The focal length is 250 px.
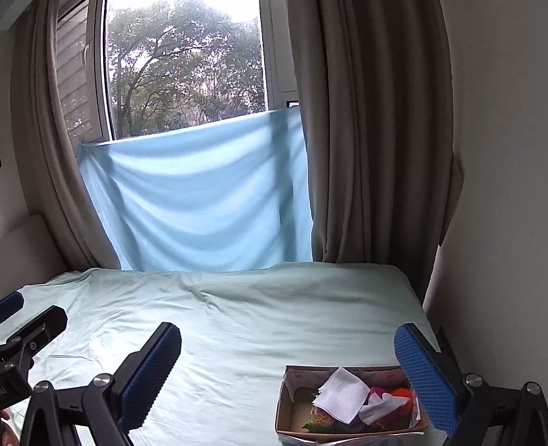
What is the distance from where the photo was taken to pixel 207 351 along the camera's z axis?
0.681m

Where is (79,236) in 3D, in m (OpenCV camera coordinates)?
(-1.084, 0.034, 1.102)

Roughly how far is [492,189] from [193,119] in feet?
3.875

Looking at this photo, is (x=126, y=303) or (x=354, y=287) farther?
(x=126, y=303)

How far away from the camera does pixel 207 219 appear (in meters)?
1.206

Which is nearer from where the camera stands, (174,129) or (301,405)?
(301,405)

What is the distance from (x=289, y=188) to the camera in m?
1.110

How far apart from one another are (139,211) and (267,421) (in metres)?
1.167

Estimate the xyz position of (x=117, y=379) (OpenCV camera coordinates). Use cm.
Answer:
(-5.8, 5.3, 6.5)

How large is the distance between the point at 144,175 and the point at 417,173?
1223 millimetres

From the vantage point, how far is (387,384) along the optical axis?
1.546 feet

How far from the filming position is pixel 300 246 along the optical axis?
1.233 meters

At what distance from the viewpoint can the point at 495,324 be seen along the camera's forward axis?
465 millimetres

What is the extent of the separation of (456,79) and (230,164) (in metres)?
0.973

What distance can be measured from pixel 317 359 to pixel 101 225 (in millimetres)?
1319

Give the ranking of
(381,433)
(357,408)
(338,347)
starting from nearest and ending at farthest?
(381,433)
(357,408)
(338,347)

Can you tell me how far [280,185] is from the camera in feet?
3.634

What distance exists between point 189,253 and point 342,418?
1.115 m

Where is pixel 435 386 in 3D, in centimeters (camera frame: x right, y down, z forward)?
(6.0, 5.9, 6.5)

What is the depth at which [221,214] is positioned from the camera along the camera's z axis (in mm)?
1188

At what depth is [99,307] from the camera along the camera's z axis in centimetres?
89.2

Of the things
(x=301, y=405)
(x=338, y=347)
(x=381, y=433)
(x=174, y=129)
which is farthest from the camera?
(x=174, y=129)

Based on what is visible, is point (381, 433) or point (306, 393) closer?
point (381, 433)
